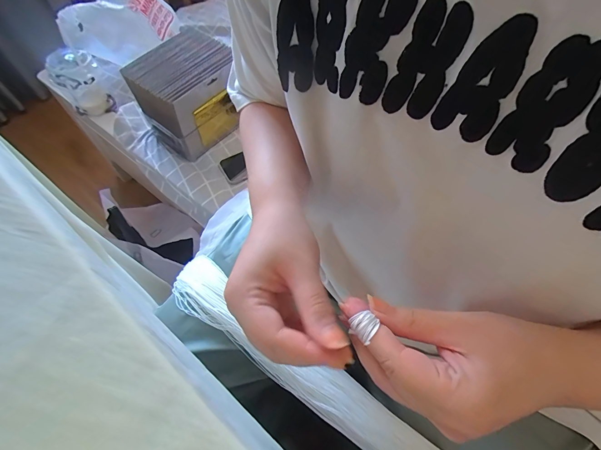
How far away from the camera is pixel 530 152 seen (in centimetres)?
18.4

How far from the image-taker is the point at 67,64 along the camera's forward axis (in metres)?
0.71

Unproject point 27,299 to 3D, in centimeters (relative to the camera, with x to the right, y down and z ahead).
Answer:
(-15.0, 4.1, 17.2)

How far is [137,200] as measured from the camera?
1.21 meters

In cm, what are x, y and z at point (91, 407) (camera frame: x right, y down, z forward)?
(-9.6, 8.4, 14.3)

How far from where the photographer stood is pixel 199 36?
0.67 metres

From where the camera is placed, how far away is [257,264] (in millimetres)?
208

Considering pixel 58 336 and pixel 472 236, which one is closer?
pixel 58 336

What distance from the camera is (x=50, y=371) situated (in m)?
0.15

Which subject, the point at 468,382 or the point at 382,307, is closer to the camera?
the point at 468,382

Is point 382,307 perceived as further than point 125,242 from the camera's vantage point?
No

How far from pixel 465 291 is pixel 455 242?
0.04 m

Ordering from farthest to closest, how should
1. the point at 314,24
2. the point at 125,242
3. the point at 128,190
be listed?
the point at 128,190
the point at 125,242
the point at 314,24

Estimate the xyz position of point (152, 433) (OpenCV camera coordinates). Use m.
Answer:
(-0.065, 0.092, 0.137)

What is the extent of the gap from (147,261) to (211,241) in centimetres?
29.3

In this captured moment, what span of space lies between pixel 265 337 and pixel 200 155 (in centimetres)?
61.9

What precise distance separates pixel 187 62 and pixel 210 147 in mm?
182

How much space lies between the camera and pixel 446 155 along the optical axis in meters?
0.21

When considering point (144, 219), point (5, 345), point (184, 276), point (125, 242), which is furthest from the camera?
point (144, 219)

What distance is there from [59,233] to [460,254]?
0.916 feet

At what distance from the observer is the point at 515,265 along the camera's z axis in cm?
21.6

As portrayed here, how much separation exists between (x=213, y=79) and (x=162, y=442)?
2.054ft

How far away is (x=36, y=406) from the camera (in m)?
0.14
